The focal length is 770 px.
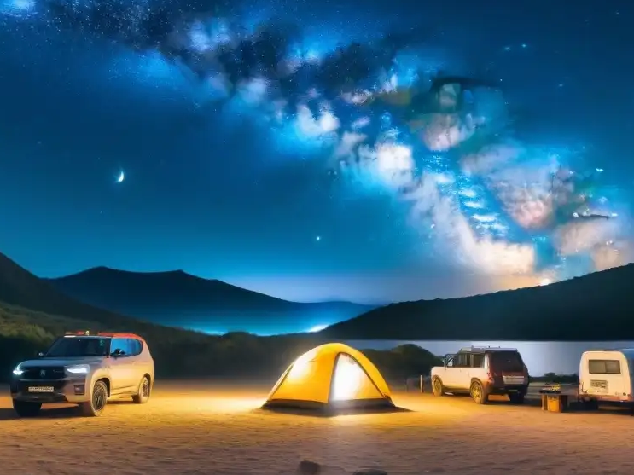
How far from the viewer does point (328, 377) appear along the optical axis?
20.2 m

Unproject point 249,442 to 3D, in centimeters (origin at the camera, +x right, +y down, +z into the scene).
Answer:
(-129, 392, 1471)

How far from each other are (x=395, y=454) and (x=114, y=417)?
29.0 feet

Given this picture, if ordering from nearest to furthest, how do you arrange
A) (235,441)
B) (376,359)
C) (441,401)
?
(235,441) < (441,401) < (376,359)

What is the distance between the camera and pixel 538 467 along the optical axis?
38.2 ft

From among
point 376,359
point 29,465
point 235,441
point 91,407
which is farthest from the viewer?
point 376,359

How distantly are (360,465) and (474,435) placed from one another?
462cm

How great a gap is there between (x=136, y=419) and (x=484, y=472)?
33.8 feet

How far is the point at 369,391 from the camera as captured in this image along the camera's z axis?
20.9m

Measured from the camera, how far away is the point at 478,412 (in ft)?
70.5

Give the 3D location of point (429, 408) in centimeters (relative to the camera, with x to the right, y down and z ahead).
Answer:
(333, 504, 2249)

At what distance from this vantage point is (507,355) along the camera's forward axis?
24.6 meters

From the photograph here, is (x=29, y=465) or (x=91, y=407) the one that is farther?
(x=91, y=407)

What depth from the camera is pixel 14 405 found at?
1935 centimetres

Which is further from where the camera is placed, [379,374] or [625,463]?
[379,374]

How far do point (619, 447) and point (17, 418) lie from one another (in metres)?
13.9

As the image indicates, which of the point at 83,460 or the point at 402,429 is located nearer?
the point at 83,460

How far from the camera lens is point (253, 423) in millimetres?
18056

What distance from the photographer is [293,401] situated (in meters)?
20.7

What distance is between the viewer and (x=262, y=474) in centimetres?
1118

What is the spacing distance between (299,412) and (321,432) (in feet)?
13.4

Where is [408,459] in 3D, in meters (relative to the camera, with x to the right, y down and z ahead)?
(1.51, 3.66, 12.57)

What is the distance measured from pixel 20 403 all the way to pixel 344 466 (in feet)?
35.1
